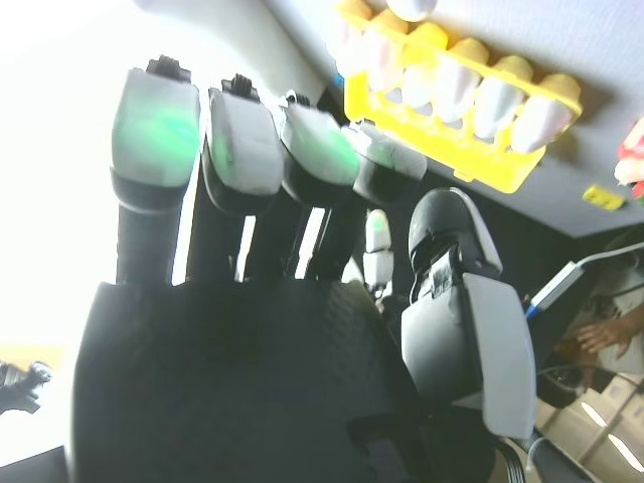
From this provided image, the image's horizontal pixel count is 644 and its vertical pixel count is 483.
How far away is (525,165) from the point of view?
413 millimetres

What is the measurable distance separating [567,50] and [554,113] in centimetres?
4.9

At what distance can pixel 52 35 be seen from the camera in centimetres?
28.0

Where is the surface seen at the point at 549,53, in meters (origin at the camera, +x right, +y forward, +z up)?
(0.195, 0.262, 0.177)

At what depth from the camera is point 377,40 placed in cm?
32.0

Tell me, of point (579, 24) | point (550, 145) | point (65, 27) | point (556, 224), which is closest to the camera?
point (579, 24)

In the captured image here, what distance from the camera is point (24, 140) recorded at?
0.292m

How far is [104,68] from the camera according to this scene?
1.066ft

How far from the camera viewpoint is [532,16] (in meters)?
0.237

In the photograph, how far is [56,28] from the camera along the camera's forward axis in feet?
0.918

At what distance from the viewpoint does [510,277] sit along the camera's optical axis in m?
0.753

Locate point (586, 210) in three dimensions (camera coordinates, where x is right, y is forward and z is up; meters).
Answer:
(0.474, 0.557, 0.087)

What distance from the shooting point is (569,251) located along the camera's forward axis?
2.493ft

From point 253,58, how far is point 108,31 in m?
0.209

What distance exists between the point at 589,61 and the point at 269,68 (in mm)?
426

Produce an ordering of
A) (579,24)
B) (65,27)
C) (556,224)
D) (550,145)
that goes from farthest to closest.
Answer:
(556,224)
(550,145)
(65,27)
(579,24)

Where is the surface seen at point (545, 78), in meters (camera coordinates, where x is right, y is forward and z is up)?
(0.205, 0.282, 0.166)

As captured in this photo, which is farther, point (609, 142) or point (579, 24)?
point (609, 142)

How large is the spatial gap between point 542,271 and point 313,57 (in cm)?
69.5

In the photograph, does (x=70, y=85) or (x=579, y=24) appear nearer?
(x=579, y=24)

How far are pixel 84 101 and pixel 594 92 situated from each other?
49.8 centimetres

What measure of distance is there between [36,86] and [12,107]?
0.097 ft

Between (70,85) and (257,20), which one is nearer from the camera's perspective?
(70,85)
